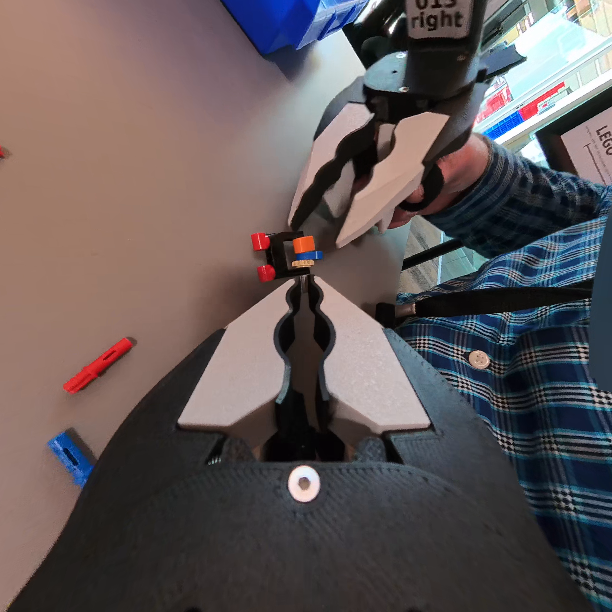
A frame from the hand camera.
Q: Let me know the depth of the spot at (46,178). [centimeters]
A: Close to 10.3 centimeters.
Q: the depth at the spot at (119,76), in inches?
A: That's 5.2 inches.
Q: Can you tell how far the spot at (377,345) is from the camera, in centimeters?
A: I'd estimate 8.7 centimeters.
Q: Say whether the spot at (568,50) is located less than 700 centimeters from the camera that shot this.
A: Yep
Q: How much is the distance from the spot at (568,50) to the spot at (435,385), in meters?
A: It's about 5.772 meters.
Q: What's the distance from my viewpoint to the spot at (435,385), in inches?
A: 2.9 inches or so.
